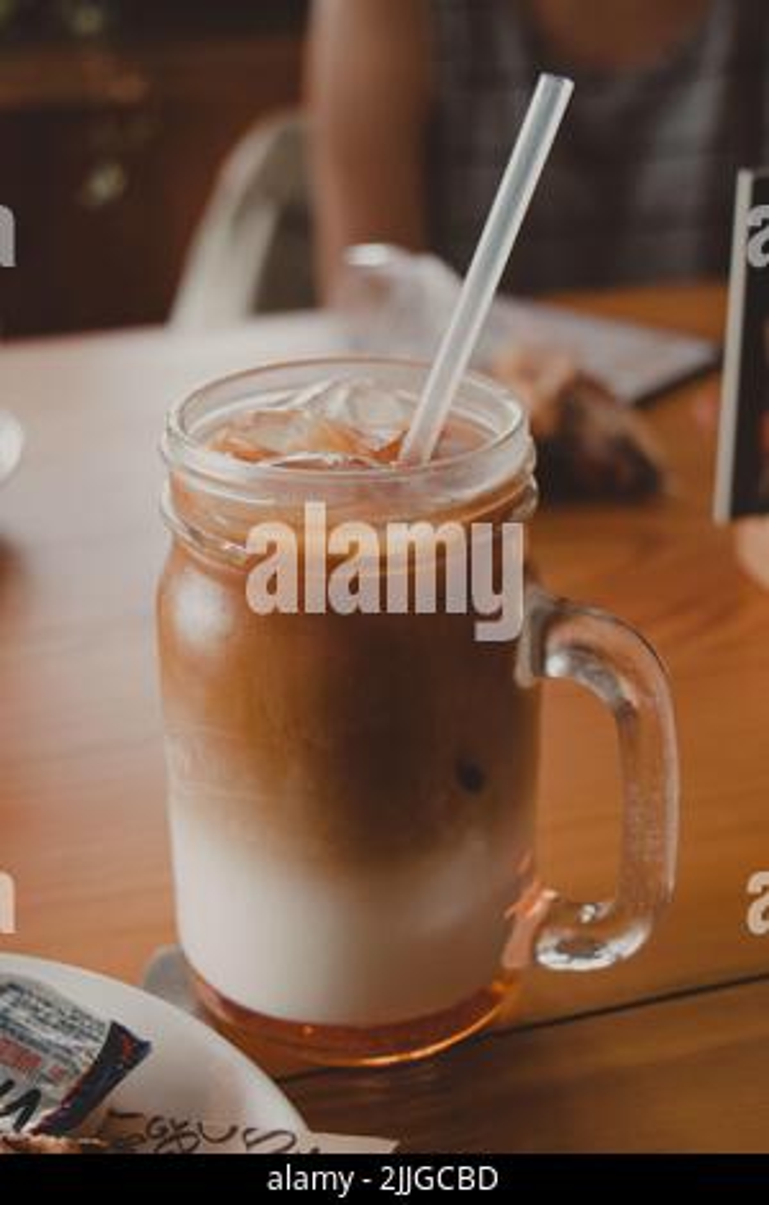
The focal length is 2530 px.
Q: How far back from the lens is the blurred food item at pixel (580, 429)? I need it in inches. Reply in plain English.
A: 31.4 inches from the camera.
Q: How far back from the lens is the white plastic straw at pixel (488, 265)? I need it in inches. Reply in plain English.
A: 20.0 inches from the camera.
Q: How far back from the lens is the mug handle at pixel (644, 780)? I need it in inches. Reply in plain English.
A: 20.9 inches from the camera.
Q: How far back from the lens is the glass mason jar mug at pixel (380, 744)? I need it in inches. Reply in plain English.
A: 19.8 inches from the camera.
